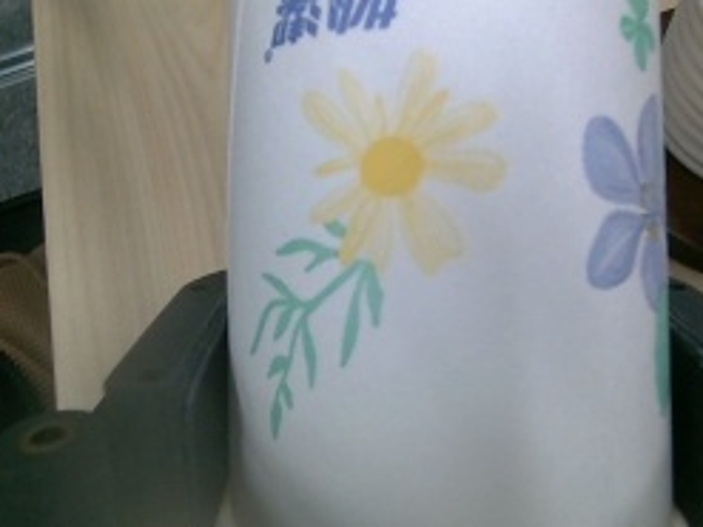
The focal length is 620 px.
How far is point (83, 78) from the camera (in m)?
0.249
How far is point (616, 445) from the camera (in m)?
0.055
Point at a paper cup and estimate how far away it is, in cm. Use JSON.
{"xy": [451, 488], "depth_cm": 5.1}
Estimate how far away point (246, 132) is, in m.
0.061
